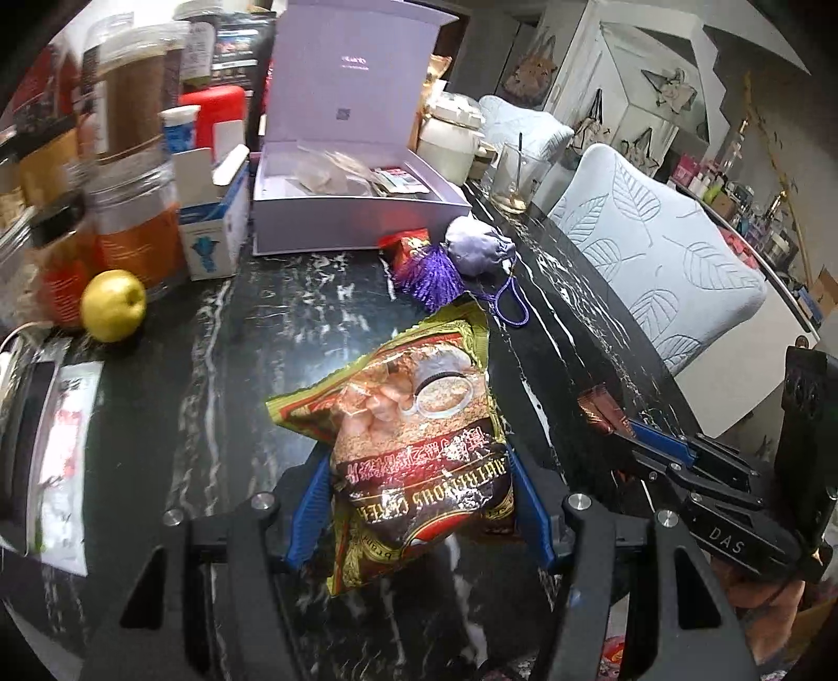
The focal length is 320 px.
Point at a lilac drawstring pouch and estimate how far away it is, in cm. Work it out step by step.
Location: (480, 251)
Opposite edges: (458, 216), (496, 273)
Apparent span = √((496 − 458)² + (273 − 216)²) = 69 px
Actual span ≈ 7.2 cm
Distance from the camera = focal length × actual span ÷ apparent span = 320 × 7.2 ÷ 69 = 33.4 cm
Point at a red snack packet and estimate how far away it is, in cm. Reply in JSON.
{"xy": [409, 243], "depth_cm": 28.2}
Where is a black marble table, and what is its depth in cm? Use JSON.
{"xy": [156, 419], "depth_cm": 15.0}
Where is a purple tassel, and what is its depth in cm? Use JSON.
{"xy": [430, 273], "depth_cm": 27.3}
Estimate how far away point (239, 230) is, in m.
0.25
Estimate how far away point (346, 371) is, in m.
0.11
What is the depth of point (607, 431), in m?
0.16
